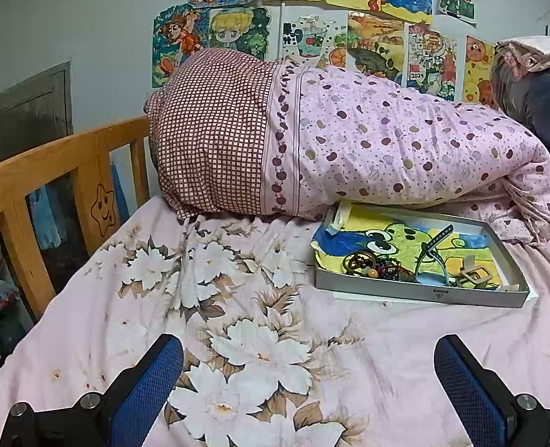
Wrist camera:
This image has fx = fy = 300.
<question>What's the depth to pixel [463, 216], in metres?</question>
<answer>0.575m</answer>
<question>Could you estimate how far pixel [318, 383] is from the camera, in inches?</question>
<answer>10.4in</answer>
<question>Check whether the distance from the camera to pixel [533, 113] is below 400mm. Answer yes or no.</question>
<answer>No</answer>
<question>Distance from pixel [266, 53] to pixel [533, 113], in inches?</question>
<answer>38.8in</answer>
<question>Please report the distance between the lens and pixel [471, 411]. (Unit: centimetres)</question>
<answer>6.1cm</answer>
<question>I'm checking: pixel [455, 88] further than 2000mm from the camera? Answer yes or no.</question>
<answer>No</answer>
